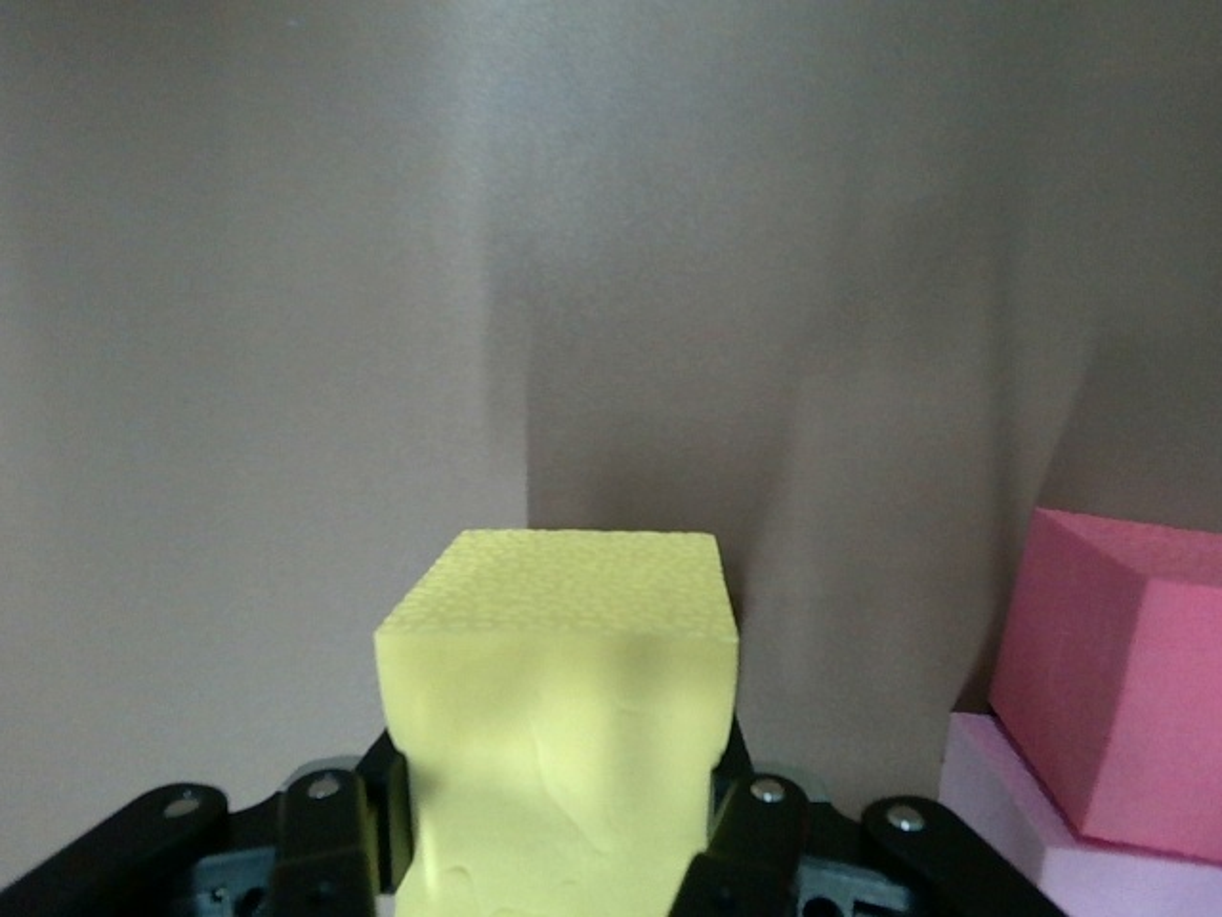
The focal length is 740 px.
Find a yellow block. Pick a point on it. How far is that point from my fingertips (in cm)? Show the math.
Where the fingertips would meet: at (570, 746), depth ≈ 16.4 cm
Yellow block: at (558, 667), depth ≈ 12.1 cm
Ahead = object depth − fingertip depth = 12.1 − 16.4 = -4.3 cm
Right of the fingertips ≈ 0.1 cm
Down from the fingertips ≈ -2.9 cm
Straight-line distance = √(ahead² + right² + down²) = √((-4.3)² + 0.1² + (-2.9)²) = 5.2 cm
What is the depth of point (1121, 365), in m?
0.193
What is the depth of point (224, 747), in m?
0.234
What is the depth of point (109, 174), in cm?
20.1
